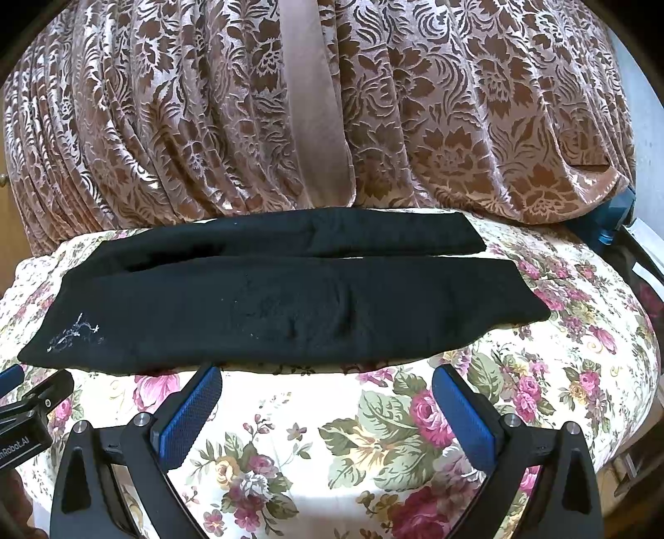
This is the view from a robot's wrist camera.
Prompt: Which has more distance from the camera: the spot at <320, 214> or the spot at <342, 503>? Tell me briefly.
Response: Farther: the spot at <320, 214>

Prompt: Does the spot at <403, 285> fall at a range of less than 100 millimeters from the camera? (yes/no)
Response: No.

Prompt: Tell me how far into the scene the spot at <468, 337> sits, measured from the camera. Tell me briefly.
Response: About 254 millimeters.

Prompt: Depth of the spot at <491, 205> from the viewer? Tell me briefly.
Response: Looks like 504 millimeters.

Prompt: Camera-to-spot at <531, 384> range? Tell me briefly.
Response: Approximately 190 millimeters.

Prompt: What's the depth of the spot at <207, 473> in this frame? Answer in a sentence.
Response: It's roughly 136 millimeters from the lens.

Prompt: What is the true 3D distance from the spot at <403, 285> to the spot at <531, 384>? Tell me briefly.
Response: 201 millimeters or so.

